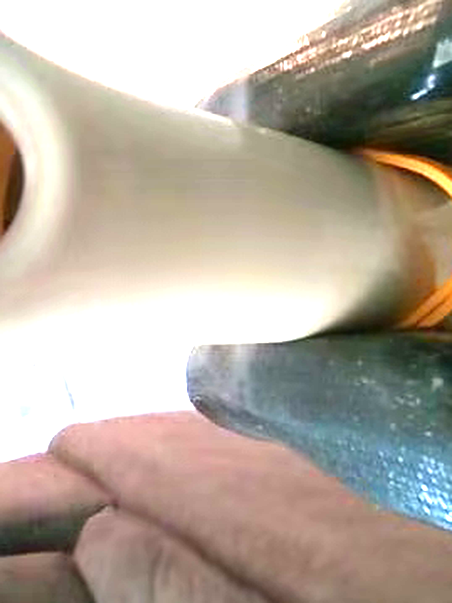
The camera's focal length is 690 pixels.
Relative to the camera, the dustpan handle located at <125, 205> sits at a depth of 0.074 m.
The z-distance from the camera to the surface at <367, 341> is 0.063 m.
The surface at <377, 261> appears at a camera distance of 0.067 m.
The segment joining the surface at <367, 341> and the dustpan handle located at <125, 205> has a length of 0.029 m.
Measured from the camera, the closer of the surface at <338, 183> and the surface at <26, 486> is the surface at <338, 183>.
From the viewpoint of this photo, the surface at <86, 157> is 0.071 m away.
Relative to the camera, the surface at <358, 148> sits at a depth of 0.071 m.
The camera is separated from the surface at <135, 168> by 0.075 m.
